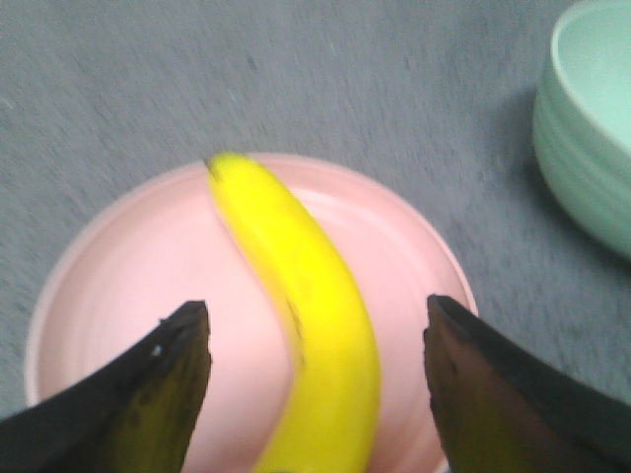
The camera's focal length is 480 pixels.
Along the camera's viewing axis, pixel (x=114, y=266) is 24.6 cm out.
Given pixel (x=459, y=441) and pixel (x=377, y=258), the farther one from the lens is pixel (x=377, y=258).
Between pixel (x=192, y=445) and pixel (x=364, y=246), the one lying at greater depth is pixel (x=364, y=246).
Comparing pixel (x=295, y=256) and pixel (x=453, y=110), the more distant object is pixel (x=453, y=110).
